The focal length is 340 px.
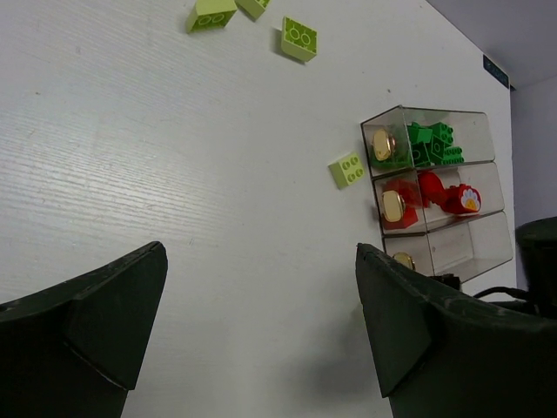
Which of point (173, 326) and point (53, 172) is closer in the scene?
point (53, 172)

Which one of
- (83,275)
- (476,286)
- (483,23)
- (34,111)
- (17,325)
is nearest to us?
(17,325)

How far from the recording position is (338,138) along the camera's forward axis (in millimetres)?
440

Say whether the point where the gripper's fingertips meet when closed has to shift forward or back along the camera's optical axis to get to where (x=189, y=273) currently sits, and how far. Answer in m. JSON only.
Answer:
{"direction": "forward", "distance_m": 0.167}

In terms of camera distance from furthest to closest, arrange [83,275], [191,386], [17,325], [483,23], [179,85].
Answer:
[483,23], [179,85], [191,386], [83,275], [17,325]

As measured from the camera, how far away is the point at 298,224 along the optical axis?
0.390m

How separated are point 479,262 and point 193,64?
51.1 centimetres

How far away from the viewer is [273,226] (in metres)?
0.371

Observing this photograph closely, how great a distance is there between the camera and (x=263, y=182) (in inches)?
14.61

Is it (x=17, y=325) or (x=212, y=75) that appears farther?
(x=212, y=75)

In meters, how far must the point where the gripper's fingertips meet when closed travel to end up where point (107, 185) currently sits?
0.197

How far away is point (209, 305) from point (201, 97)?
20.5 centimetres

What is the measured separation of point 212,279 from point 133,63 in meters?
0.214

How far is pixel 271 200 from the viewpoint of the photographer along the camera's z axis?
1.227 feet

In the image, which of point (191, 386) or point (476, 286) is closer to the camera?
point (191, 386)

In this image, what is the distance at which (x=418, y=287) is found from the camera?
0.093 metres

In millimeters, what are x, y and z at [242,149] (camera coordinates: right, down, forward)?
(-31, -67, 362)

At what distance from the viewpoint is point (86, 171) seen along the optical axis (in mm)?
281

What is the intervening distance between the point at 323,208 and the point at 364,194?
0.075 metres

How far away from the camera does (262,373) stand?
1.127 ft

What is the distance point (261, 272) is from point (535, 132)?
0.736m

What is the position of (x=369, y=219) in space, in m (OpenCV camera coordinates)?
(0.129, 0.010, 0.452)

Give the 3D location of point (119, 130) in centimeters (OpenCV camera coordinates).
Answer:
(-13.4, -7.2, 29.8)

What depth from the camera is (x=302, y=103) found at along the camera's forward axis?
414 millimetres

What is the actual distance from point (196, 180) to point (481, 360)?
0.298 m

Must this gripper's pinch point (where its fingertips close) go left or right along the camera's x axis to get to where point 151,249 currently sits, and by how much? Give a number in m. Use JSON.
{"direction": "left", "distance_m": 0.042}

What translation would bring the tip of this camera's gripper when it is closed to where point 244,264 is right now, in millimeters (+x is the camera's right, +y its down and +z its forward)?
(-23, 36, 198)
